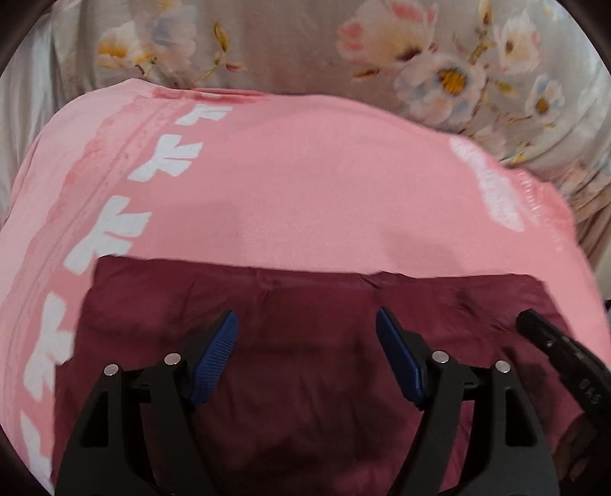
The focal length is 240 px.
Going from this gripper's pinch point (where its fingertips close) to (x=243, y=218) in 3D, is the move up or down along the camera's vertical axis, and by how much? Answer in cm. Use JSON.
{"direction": "up", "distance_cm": 6.4}

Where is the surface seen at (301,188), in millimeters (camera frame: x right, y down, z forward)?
(-5, -70, 273)

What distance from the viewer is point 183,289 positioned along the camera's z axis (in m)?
0.160

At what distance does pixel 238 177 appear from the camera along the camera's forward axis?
273 millimetres

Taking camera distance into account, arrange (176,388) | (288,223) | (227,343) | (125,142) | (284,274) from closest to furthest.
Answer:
1. (176,388)
2. (227,343)
3. (284,274)
4. (288,223)
5. (125,142)

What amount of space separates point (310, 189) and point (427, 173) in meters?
0.201

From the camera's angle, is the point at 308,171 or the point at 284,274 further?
the point at 308,171

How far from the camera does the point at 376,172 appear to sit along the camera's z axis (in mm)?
305

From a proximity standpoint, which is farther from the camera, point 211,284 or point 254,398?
point 211,284

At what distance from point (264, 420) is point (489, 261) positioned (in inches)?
12.15

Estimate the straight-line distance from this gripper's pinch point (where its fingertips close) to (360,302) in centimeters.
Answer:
5.4

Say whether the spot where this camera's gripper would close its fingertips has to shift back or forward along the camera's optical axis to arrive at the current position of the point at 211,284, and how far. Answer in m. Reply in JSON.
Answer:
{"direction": "forward", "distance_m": 0.036}

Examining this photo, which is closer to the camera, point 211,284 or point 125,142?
point 211,284

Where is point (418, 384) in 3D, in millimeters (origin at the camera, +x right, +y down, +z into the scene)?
(39, 47, 64)

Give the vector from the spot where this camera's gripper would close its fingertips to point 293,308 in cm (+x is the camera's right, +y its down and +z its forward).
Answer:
(-0.8, 0.8, 2.7)

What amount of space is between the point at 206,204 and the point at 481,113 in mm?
617

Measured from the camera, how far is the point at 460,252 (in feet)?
0.799

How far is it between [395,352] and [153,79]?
0.632 metres

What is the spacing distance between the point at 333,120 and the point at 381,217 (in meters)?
0.213

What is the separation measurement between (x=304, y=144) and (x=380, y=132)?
146 millimetres

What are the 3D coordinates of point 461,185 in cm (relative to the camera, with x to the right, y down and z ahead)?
(27.1, -10.7, 33.2)

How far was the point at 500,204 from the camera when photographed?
330 mm

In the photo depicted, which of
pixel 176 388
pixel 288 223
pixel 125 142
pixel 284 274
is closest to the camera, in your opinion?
pixel 176 388

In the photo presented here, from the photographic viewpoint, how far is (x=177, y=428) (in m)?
0.042

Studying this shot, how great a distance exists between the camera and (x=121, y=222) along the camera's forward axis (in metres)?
0.204

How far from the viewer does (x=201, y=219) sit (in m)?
0.228

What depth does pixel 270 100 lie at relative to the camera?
1.323ft
